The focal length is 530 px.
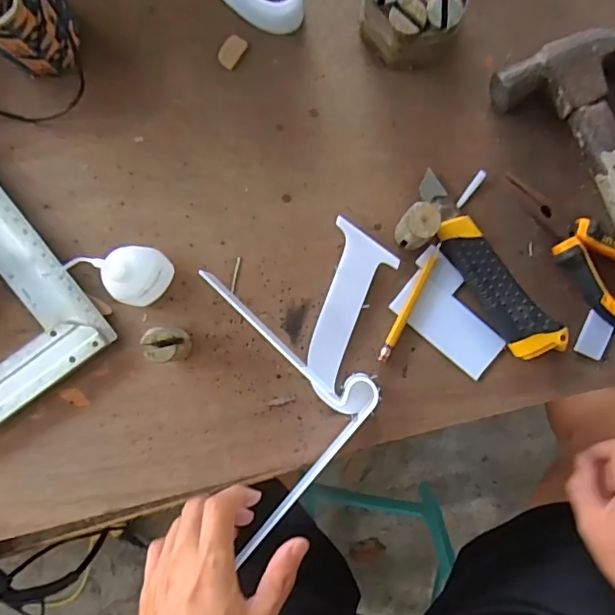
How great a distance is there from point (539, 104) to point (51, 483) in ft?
1.572

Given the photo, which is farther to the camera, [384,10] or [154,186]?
[154,186]

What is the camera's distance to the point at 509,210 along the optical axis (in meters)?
0.422

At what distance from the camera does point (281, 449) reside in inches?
16.49

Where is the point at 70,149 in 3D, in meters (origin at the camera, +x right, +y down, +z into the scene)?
(-0.176, -0.116, 0.430)

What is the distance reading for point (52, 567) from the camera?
110.5 cm

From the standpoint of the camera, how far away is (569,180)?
419 millimetres

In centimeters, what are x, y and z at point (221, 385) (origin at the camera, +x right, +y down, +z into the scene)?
(-6.6, 6.3, 42.0)

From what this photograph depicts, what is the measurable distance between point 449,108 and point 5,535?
48.0cm

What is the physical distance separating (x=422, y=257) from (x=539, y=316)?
101 millimetres

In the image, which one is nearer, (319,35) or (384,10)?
(384,10)

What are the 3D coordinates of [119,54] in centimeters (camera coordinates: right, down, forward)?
(-13.7, -18.3, 42.8)

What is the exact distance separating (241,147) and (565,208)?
254mm

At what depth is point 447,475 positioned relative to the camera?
46.11 inches

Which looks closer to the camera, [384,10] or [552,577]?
[384,10]

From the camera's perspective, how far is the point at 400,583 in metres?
1.143

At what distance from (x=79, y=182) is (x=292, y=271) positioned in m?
0.172

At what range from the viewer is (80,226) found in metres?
0.423

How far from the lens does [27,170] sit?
429mm

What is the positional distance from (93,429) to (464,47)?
408 millimetres

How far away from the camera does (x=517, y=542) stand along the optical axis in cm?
48.9
